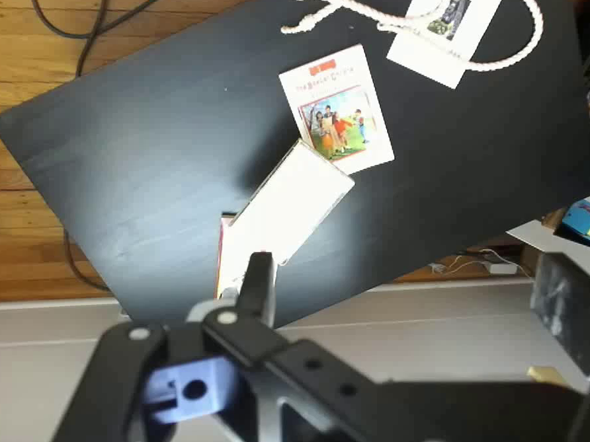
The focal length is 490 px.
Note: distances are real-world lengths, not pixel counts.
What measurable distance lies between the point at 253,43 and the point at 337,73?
0.14 metres

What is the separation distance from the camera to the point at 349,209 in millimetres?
859

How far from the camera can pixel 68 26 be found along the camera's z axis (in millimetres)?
1150

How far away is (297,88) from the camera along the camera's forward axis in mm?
758

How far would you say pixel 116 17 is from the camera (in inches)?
45.30

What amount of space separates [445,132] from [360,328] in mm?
737

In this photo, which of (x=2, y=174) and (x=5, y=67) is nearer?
(x=5, y=67)

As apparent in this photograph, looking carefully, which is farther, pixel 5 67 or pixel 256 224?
pixel 5 67

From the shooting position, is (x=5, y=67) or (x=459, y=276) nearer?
(x=5, y=67)

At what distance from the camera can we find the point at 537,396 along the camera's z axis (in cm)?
9.0

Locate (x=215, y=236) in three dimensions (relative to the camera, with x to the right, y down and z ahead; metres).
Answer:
(-0.138, 0.028, 0.858)

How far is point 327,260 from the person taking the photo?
2.950 feet

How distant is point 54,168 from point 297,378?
2.637 feet

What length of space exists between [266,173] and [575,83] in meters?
0.54

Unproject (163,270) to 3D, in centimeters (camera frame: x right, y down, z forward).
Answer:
(-23.5, 8.9, 87.8)

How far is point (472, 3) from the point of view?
2.395 feet

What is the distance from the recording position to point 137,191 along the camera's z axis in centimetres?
81.2

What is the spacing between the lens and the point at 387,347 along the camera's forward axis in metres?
1.31

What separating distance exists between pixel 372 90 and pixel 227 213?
316 mm

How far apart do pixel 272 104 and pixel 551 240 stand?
0.74m

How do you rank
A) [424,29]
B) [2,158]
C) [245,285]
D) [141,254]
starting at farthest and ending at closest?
[2,158] > [141,254] > [424,29] > [245,285]

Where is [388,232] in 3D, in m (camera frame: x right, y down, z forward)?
(0.172, 0.021, 0.885)

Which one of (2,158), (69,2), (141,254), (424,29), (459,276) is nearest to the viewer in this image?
(424,29)
